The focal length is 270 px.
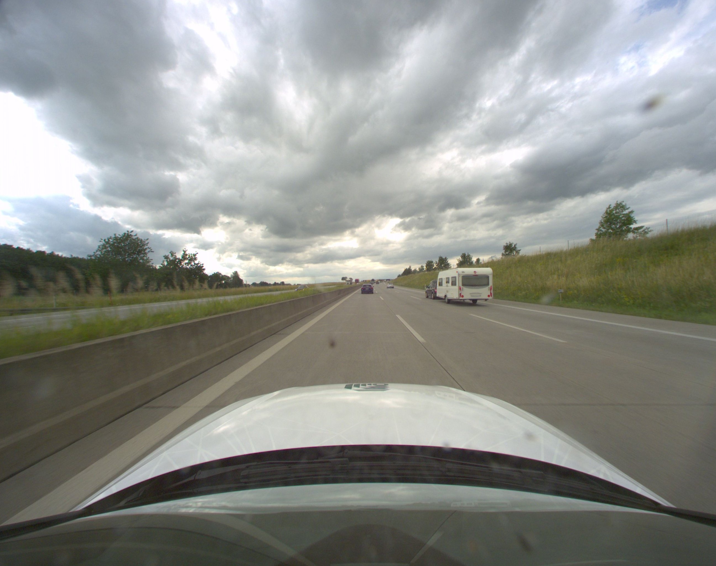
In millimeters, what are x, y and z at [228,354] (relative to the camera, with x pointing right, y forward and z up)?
(-2724, 5710, -1482)

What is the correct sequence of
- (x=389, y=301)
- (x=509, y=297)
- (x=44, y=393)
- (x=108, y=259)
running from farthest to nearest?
(x=108, y=259) > (x=509, y=297) > (x=389, y=301) > (x=44, y=393)

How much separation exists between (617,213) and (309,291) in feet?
130

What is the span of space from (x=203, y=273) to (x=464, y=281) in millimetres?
49006

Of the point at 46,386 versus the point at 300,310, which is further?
the point at 300,310

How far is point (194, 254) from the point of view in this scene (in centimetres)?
5064

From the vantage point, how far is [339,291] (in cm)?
2895

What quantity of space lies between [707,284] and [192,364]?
2067cm

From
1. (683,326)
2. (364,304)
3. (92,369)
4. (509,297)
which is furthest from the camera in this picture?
(509,297)

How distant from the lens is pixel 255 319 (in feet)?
24.4

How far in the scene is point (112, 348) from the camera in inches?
130

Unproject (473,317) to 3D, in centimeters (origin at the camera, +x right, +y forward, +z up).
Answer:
(501, 1154, -147)

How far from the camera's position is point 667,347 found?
5.92 meters

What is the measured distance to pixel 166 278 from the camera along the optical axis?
46075 mm

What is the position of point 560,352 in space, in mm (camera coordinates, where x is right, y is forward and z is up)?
(4321, 5634, -1467)

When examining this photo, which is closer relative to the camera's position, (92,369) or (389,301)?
(92,369)

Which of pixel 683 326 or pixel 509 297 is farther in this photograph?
pixel 509 297

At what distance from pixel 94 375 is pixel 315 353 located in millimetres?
3564

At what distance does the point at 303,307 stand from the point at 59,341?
9.80 meters

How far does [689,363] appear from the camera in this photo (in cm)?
470

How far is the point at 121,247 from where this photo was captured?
37544 millimetres

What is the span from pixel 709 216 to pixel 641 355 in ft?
79.5

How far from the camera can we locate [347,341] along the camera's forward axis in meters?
7.23
